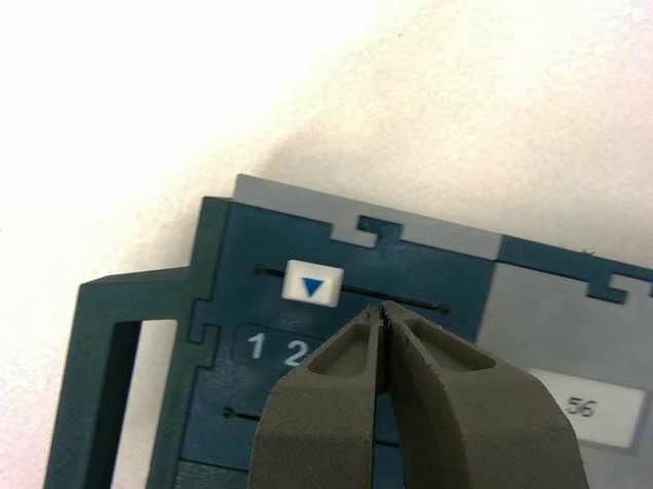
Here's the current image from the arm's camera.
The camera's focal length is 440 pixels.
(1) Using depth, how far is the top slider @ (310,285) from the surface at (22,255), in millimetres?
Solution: 187
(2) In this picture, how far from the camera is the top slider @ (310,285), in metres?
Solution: 0.158
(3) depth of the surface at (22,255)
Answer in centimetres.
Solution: 25.2
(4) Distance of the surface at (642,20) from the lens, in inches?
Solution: 9.4
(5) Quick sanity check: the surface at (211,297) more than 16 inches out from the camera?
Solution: Nope.
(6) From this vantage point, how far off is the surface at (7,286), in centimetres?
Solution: 25.3
